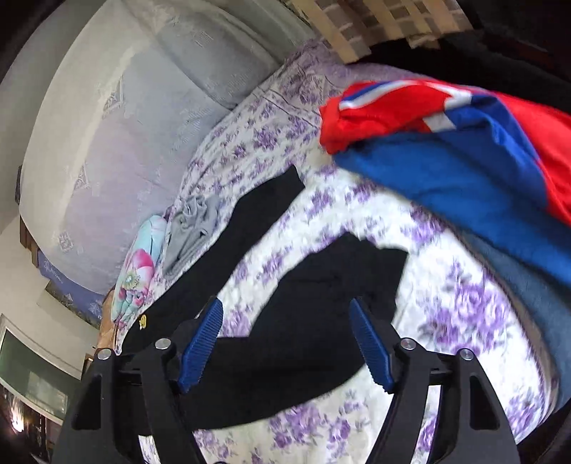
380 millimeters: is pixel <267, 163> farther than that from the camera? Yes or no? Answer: yes
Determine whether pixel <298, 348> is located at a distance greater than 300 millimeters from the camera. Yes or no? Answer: no
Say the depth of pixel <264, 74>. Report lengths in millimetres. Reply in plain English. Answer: I'd estimate 608 millimeters.
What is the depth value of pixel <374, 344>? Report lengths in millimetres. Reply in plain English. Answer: The depth is 76 millimeters.
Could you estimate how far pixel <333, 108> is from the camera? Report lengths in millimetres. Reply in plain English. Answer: Approximately 298 millimeters.
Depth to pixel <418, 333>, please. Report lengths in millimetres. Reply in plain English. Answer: I'd say 123 millimeters.
